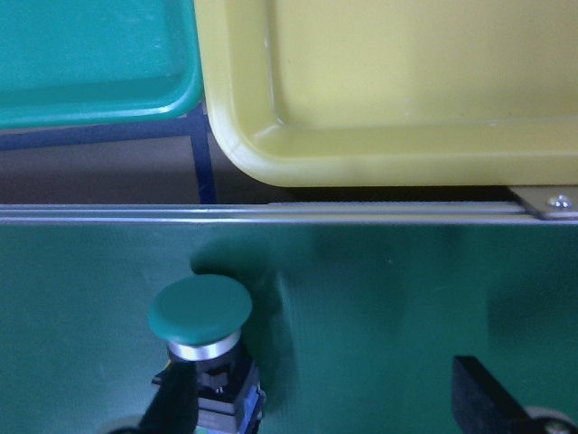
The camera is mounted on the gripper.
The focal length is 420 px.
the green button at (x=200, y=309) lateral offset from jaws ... Left 0.047 metres
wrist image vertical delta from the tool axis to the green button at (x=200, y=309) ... Up 0.021 metres
